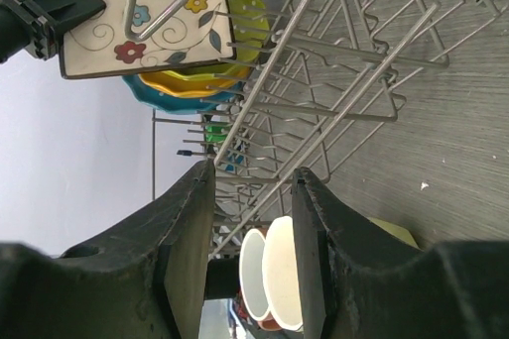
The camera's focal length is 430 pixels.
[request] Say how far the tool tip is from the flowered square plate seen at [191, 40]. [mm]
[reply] The flowered square plate seen at [191, 40] is 415 millimetres away.
